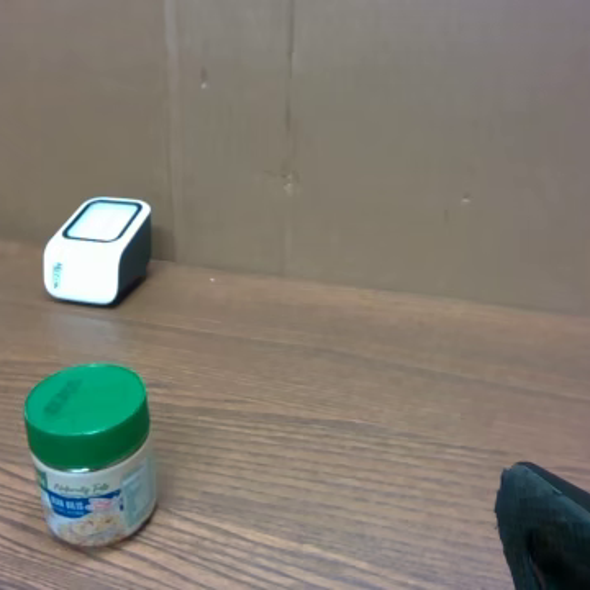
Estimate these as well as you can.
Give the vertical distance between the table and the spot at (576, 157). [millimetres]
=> 164 millimetres
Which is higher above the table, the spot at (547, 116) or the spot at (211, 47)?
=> the spot at (211, 47)
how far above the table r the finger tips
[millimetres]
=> 189 millimetres
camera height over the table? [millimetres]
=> 261 millimetres
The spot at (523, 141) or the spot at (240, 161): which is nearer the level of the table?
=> the spot at (240, 161)
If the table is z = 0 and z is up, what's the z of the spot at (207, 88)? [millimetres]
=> 215 millimetres
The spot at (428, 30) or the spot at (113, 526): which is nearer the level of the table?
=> the spot at (113, 526)
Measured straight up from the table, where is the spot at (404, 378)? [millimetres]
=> 0 millimetres
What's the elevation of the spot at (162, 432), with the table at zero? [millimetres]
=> 0 millimetres
